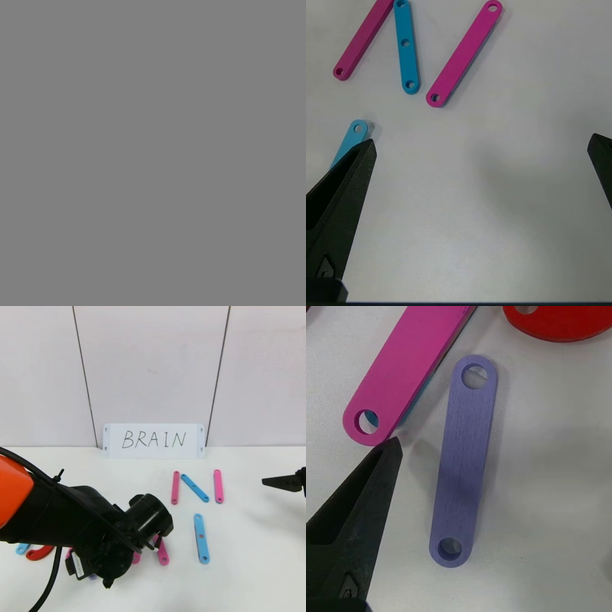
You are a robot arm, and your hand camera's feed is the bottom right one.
What's the actual width across the short purple bar at 464,461?

1.9cm

Camera-to-red curve at 572,311 range?

11.9cm

What's the physical length of the short purple bar at 464,461?

8.8cm

Compute the norm of the vector from the pink bar at 413,360 to the short purple bar at 464,461.

4.4cm

